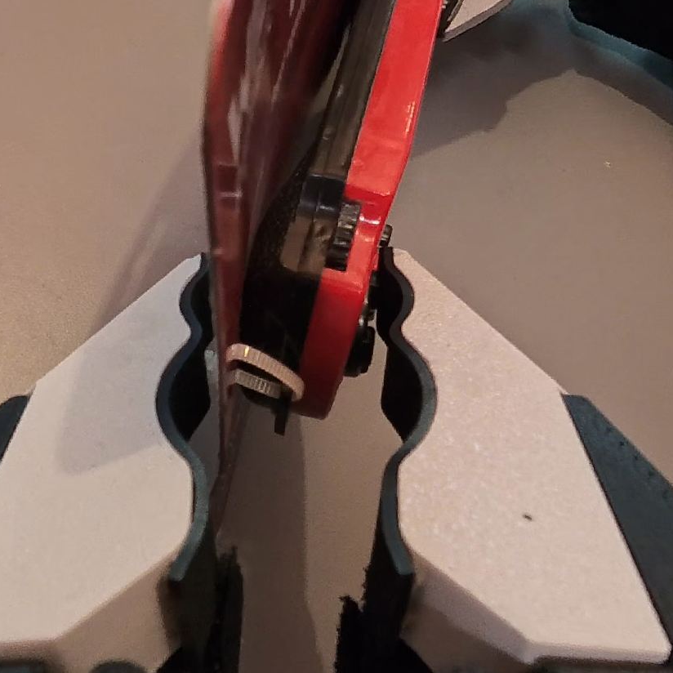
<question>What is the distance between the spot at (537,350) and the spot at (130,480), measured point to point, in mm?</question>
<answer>approx. 200 mm</answer>
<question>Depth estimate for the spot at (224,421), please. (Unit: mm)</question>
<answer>approx. 112 mm</answer>
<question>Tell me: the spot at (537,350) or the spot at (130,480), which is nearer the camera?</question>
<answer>the spot at (130,480)</answer>
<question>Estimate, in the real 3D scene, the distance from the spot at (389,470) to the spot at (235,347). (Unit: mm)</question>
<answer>approx. 36 mm</answer>
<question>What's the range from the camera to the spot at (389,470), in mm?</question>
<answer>approx. 82 mm</answer>
